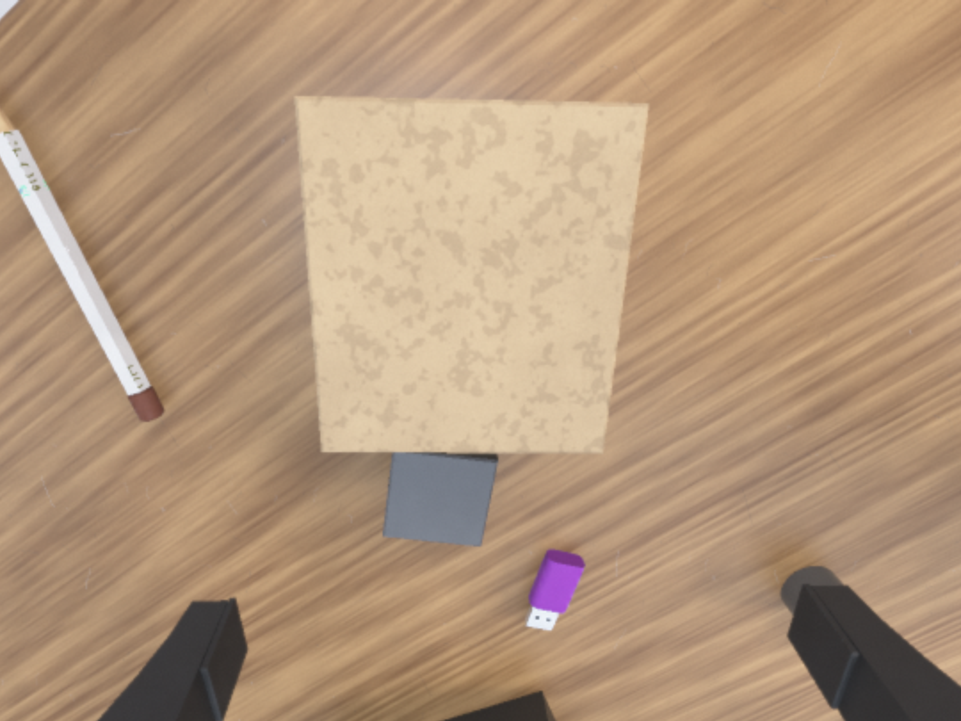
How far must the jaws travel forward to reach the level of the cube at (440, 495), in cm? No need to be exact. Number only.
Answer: 10
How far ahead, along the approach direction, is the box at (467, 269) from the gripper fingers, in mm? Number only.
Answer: 63
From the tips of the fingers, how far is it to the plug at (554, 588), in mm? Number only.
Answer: 171
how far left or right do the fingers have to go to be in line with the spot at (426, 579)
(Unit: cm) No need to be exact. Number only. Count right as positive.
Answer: -2
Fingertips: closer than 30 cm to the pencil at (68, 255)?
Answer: yes
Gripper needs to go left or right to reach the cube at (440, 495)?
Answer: left
